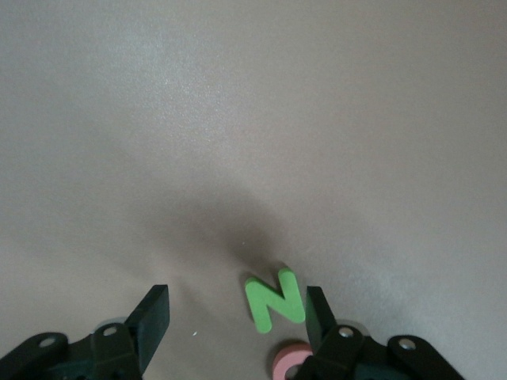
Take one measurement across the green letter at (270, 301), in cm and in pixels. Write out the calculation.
Real span: about 2.9 cm
Edge pixels: (250, 307), (299, 293)
Span in pixels = sqrt((299 - 250)^2 + (307 - 293)^2) = 51 px
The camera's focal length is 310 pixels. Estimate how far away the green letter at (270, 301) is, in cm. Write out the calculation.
Depth = focal length * real span / span in pixels = 310 * 2.9 / 51 = 17.6 cm
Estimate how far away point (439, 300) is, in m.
0.187
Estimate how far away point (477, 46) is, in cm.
17.7
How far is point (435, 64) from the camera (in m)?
0.177
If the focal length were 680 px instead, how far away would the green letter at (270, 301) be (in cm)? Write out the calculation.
Depth = focal length * real span / span in pixels = 680 * 2.9 / 51 = 38.7 cm
